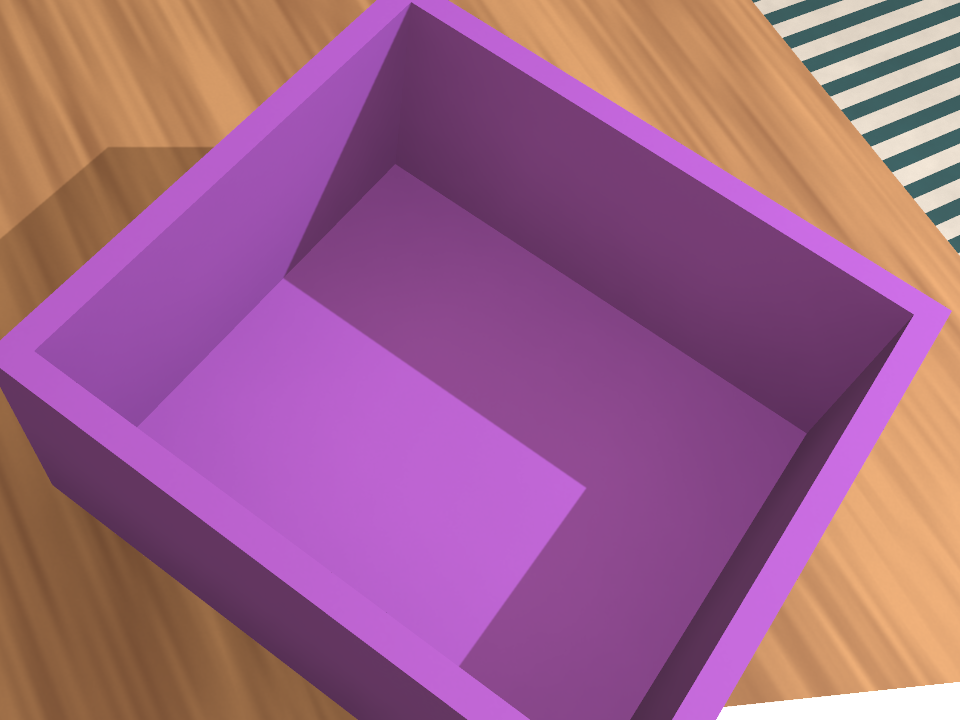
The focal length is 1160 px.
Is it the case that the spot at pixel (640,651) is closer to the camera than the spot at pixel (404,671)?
no
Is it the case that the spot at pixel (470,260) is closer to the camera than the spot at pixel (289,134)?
no
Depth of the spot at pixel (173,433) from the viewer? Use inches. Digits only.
10.0
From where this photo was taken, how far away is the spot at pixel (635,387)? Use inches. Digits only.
10.8
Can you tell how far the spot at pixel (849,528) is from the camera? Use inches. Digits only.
10.6
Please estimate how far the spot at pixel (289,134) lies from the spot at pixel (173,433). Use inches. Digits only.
2.8
